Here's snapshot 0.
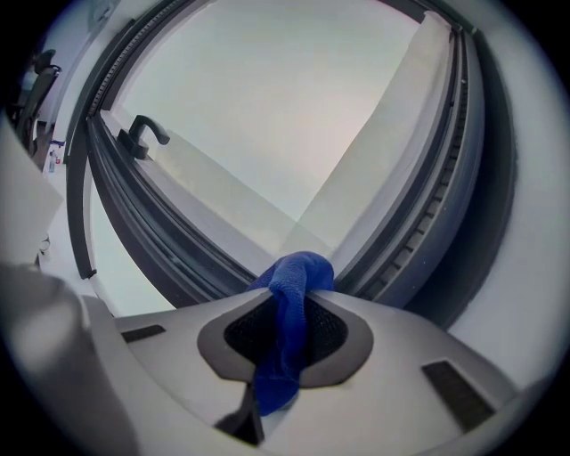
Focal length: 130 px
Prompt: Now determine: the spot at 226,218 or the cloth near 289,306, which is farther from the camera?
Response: Measured from the camera, the farther of the spot at 226,218 and the cloth near 289,306 is the spot at 226,218.

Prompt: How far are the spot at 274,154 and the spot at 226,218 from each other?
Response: The distance from the spot at 274,154 to the spot at 226,218 is 9.9 cm.

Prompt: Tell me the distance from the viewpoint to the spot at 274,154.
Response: Relative to the camera, the spot at 274,154 sits at a depth of 14.5 cm.

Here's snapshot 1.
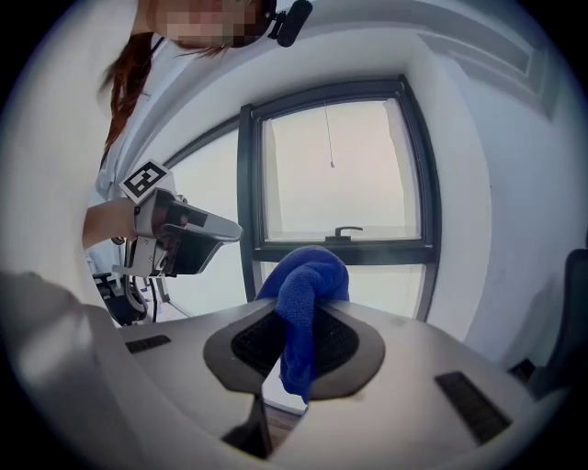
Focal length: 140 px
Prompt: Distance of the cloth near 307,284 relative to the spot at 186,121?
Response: Going straight from the spot at 186,121 to the cloth near 307,284 covers 112.0 cm.

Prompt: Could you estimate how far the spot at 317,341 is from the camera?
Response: Looking through the camera, the spot at 317,341 is about 8.4 cm away.

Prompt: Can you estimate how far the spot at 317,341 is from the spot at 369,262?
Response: The 3D distance between the spot at 369,262 and the spot at 317,341 comes to 55.3 cm.

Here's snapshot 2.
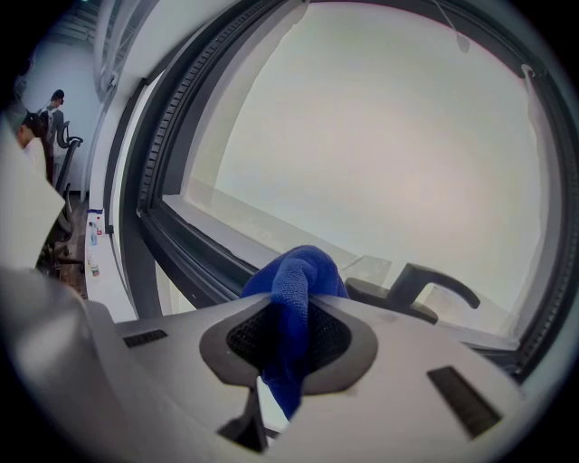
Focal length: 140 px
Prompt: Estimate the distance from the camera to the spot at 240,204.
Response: The spot at 240,204 sits 19.4 cm from the camera.

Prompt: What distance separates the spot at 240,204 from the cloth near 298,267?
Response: The spot at 240,204 and the cloth near 298,267 sit about 14.2 cm from each other.

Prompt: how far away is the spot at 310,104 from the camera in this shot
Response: The distance between the camera and the spot at 310,104 comes out to 14.9 cm.

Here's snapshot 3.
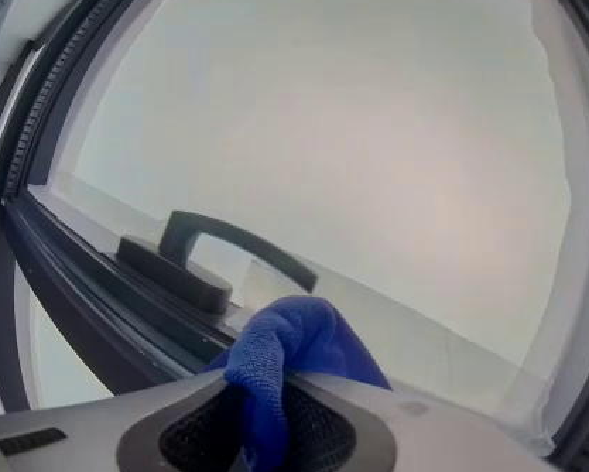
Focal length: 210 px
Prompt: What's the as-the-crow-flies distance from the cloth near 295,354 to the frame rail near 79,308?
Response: The Euclidean distance from the cloth near 295,354 to the frame rail near 79,308 measures 15.8 cm.

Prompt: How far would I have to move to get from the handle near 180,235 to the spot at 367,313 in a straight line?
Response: The estimated distance from the spot at 367,313 to the handle near 180,235 is 15.7 cm.

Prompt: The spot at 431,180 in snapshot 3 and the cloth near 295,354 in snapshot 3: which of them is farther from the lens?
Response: Ranking the spot at 431,180 in snapshot 3 and the cloth near 295,354 in snapshot 3 by depth, the farther comes out as the spot at 431,180 in snapshot 3.

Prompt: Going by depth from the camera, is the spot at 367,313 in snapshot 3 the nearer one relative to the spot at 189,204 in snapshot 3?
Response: yes

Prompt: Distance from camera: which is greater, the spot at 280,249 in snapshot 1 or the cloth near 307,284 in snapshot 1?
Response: Given the spot at 280,249 in snapshot 1 and the cloth near 307,284 in snapshot 1, the farther one from the lens is the spot at 280,249 in snapshot 1.

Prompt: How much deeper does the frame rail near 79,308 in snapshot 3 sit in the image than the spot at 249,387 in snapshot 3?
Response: The difference in camera distance, the frame rail near 79,308 in snapshot 3 minus the spot at 249,387 in snapshot 3, is 3.1 cm.

